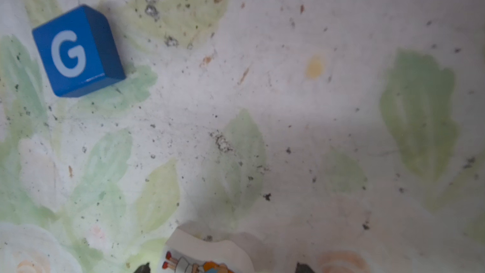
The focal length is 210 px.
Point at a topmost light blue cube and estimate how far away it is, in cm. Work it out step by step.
Position in the image: (74, 40)
Endpoints: (43, 64), (113, 39)
Apparent size = sqrt((113 - 43)^2 + (64 - 39)^2) = 74 px
True size ≈ 3.3 cm
Depth = focal length * true size / apparent size = 210 * 3.3 / 74 = 9.4 cm
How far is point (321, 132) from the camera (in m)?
0.10
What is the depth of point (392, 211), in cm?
9.9
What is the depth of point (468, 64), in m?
0.08
